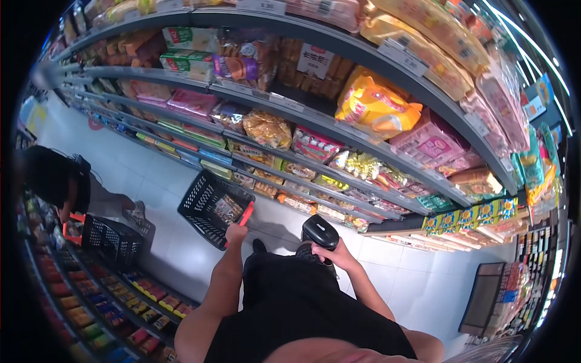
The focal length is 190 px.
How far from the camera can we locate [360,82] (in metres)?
0.35

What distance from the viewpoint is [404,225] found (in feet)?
3.66

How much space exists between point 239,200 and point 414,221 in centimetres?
128.5

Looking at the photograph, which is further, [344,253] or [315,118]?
[315,118]

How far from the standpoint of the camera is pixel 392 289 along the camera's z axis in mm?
1636

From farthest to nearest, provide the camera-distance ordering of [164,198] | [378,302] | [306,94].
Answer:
[164,198], [306,94], [378,302]

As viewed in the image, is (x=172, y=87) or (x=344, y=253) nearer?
(x=344, y=253)

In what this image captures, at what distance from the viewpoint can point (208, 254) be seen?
1.66 metres

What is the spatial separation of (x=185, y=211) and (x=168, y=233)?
0.60 m

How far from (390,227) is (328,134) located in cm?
109.0

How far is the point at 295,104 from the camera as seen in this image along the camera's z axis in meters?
0.48

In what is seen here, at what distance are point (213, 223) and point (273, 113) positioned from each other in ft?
3.97

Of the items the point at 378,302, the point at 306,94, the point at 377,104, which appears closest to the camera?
the point at 377,104

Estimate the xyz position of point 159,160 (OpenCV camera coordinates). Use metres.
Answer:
(-1.396, -0.182, 1.515)

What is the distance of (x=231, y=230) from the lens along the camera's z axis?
0.73 meters

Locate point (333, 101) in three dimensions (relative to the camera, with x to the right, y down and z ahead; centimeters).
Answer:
(11.7, -24.1, 54.5)

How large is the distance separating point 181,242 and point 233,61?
1734 millimetres

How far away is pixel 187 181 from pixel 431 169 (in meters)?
1.79

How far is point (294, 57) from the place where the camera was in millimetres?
421

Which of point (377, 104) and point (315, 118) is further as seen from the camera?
point (315, 118)

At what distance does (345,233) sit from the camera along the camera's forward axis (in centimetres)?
167.9

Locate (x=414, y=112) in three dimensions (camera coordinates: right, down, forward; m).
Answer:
(0.244, -0.135, 0.311)

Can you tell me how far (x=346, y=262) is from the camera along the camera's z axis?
44.9cm
